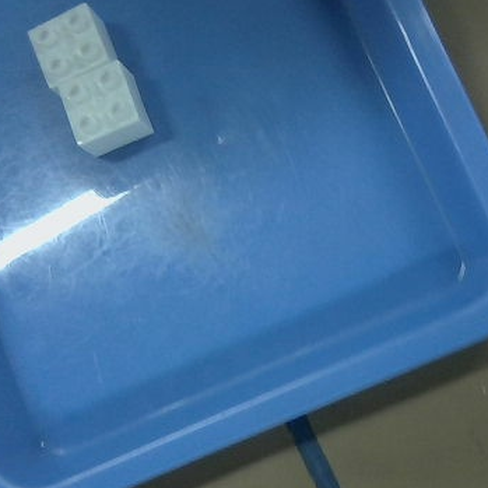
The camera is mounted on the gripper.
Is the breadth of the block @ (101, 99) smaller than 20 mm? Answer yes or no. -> No.
